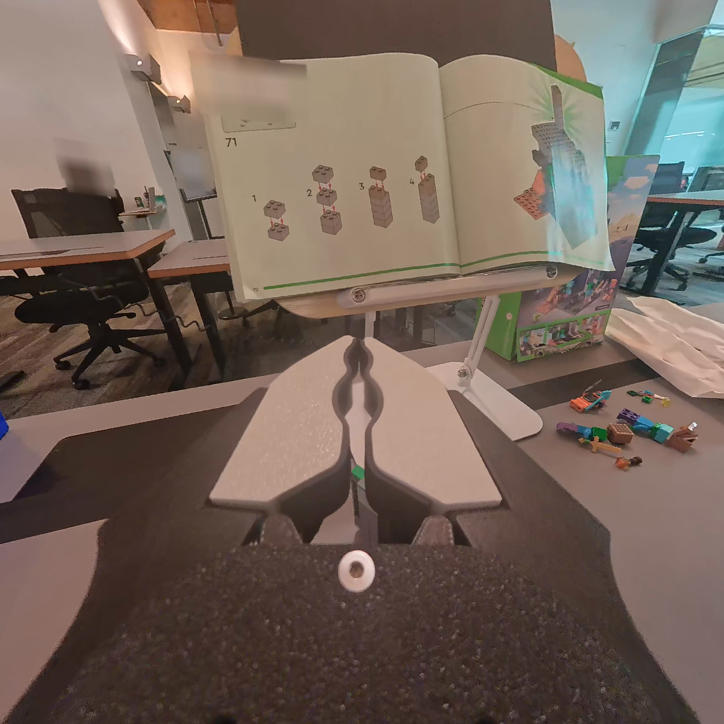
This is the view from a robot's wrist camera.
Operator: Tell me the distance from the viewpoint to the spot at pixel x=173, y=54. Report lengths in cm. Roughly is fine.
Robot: 475
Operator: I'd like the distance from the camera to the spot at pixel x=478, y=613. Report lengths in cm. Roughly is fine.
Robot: 4
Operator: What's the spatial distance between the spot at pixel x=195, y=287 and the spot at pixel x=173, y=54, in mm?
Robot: 5970
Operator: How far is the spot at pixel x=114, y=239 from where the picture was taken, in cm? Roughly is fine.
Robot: 155
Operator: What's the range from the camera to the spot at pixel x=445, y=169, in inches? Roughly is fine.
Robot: 10
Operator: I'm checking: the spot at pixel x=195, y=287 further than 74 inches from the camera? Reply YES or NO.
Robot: NO
